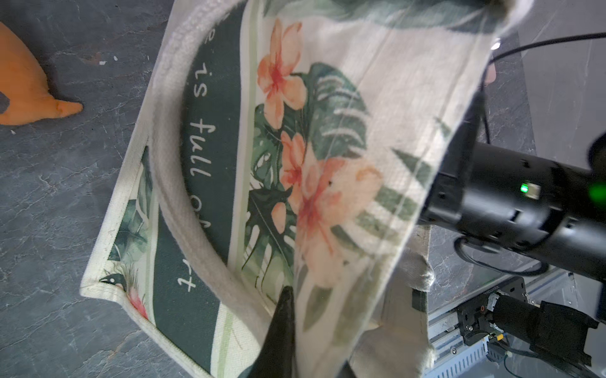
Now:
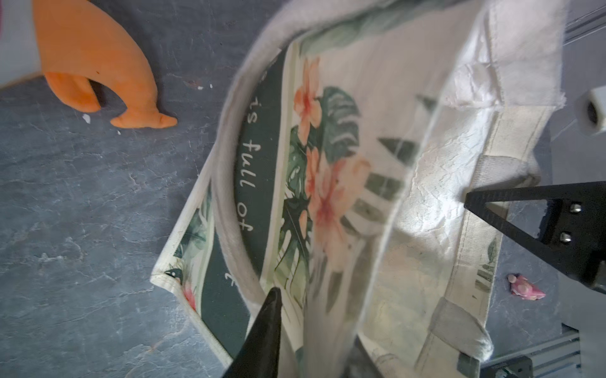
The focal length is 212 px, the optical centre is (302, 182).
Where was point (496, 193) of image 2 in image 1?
moved
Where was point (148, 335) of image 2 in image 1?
[106, 340]
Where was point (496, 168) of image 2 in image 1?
hidden
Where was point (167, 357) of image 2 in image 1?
[134, 356]
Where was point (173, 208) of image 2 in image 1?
[102, 204]
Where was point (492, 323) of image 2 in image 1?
[478, 252]
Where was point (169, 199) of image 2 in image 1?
[96, 195]
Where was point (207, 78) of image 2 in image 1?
[108, 50]
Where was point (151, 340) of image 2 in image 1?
[111, 345]
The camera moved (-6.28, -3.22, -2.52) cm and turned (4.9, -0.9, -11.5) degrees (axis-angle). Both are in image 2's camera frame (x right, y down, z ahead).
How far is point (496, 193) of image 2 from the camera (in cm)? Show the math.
Same point in image 1: it moved, so can't triangulate
Estimated depth ≈ 18.1 cm
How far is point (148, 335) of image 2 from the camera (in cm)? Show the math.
Same point in image 1: (106, 340)
Lens distortion: small, but non-square pixels can throw off triangulation
Estimated depth ≈ 25.3 cm
